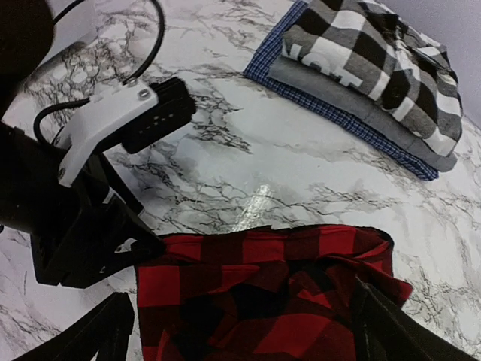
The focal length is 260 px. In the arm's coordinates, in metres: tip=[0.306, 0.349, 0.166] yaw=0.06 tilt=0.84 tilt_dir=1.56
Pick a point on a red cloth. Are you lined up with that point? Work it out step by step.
Red cloth: pixel (261, 293)
Going straight down, the gripper lands at: (225, 293)
Error right in the image ≈ 0.029 m
Error up in the image ≈ -0.001 m
Image right, in the arm's axes = (cos(yaw), sin(yaw)) = (cos(0.06), sin(0.06)) = (0.998, 0.060)
Image up, in the arm's axes = (-sin(yaw), cos(yaw)) = (-0.060, 0.998)
Move = error right · image right + error up · image up = 0.029 · (0.998, 0.060) + (-0.001) · (-0.060, 0.998) = (0.029, 0.001) m
Goal = tip + move = (0.306, 0.349) + (0.029, 0.001) = (0.335, 0.350) m
Length of the move = √(0.029² + 0.001²) = 0.029 m
Lined up (within 0.02 m)? 0.029 ≥ 0.02, so no
